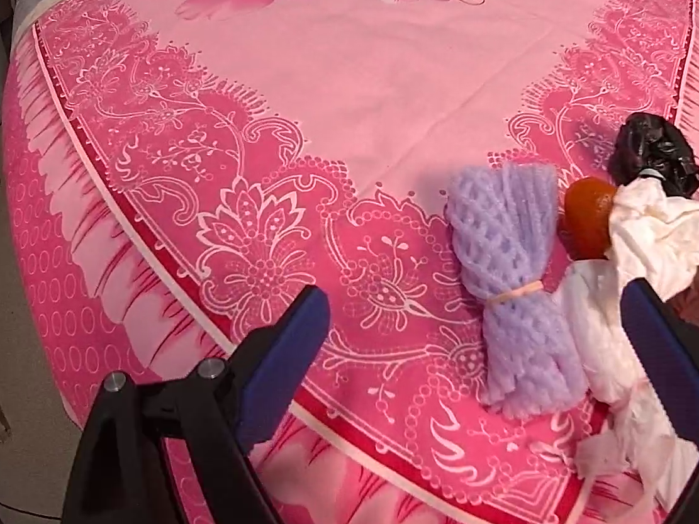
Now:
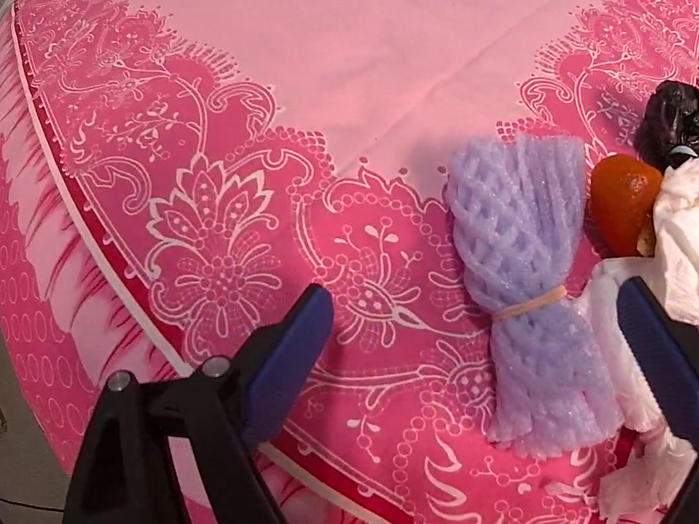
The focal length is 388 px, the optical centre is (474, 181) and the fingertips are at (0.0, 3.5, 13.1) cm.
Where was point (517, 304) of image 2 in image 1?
[502, 293]
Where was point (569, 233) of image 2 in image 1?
[544, 239]
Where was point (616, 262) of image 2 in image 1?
[584, 263]
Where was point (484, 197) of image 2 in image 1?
[476, 212]
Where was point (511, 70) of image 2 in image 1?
[501, 107]
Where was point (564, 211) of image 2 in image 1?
[540, 222]
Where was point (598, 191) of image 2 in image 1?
[570, 207]
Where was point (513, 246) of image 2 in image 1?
[499, 248]
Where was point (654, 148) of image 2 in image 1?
[624, 171]
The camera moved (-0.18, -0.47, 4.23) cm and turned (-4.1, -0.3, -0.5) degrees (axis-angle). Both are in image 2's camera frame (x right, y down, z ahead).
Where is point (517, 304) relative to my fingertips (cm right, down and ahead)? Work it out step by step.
Match in image 1: (502, 293)
Lens distortion: small
With the camera's turn undone = (502, 293) rotated by (4.1, 0.3, 0.5) degrees = (503, 264)
Disparity in y = 264 - 304 = -40 px
Pixels from centre = 264 - 181 = 83 px
Depth = (focal length * move down - pixels from centre * move ahead) / disparity = (388 * (-0.47) - 83 * 4.23) / (-40) = (-182.36 - 351.09) / (-40) = -533.45 / (-40) = 13.3 cm
Right of the camera: about 1.5 cm
Down from the camera: about 4.4 cm
From the fingertips = (right, down, depth) - fingertips = (1.5, 4.4, 13.3) - (0.0, 3.5, 13.1) = (1.5, 0.9, 0.2) cm
Between the fingers? yes
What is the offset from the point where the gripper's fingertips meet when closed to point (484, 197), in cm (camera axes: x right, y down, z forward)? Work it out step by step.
Match in image 1: (476, 212)
Lens distortion: small
With the camera's turn undone = (476, 212) rotated by (4.1, 0.3, 0.5) degrees = (478, 184)
Disparity in y = 184 - 197 = -13 px
Pixels from centre = 184 - 181 = 3 px
Depth = (focal length * move down - pixels from centre * move ahead) / disparity = (388 * (-0.47) - 3 * 4.23) / (-13) = (-182.36 - 12.69) / (-13) = -195.05 / (-13) = 15.0 cm
Right of the camera = (x - centre x) * depth / focal length = (484 - 474) * 15.0 / 388 = 0.4 cm
Down from the camera = (y - centre y) * depth / focal length = (197 - 181) * 15.0 / 388 = 0.6 cm
From the fingertips = (right, down, depth) - fingertips = (0.4, 0.6, 15.0) - (0.0, 3.5, 13.1) = (0.4, -2.9, 1.9) cm
Between the fingers? no
